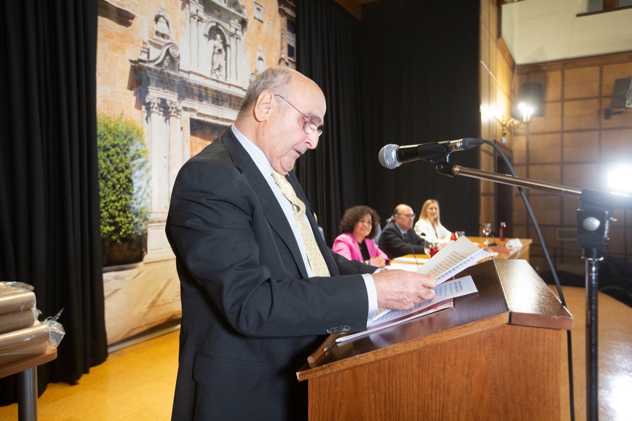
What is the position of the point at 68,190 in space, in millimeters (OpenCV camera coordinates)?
(-1763, -142, 3092)

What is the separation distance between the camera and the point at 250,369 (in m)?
1.07

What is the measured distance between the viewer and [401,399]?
0.86 metres

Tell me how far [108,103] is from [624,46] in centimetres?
903

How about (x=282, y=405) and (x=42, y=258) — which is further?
(x=42, y=258)

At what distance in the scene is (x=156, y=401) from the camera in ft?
9.16

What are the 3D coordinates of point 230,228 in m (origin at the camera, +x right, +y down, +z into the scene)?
(-0.20, 0.04, 1.00)

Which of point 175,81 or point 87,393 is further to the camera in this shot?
point 175,81

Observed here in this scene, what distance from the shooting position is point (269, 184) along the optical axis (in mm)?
1246

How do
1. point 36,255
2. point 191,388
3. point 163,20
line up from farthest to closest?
point 163,20 > point 36,255 > point 191,388

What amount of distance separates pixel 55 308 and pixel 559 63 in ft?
30.9

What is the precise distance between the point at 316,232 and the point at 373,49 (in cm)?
671

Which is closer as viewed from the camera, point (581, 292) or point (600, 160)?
point (581, 292)

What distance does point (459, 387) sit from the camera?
2.73 ft

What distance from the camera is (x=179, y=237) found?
3.42ft

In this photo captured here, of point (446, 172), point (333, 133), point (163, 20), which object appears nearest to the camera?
point (446, 172)

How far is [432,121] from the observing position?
23.1ft

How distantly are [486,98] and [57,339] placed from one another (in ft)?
22.7

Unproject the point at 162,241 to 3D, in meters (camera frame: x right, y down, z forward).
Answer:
(-1.43, 0.28, 4.04)

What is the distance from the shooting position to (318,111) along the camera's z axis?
131cm

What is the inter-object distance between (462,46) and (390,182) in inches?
94.3

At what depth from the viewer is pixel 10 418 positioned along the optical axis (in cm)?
259

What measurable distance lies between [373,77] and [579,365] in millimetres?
5395
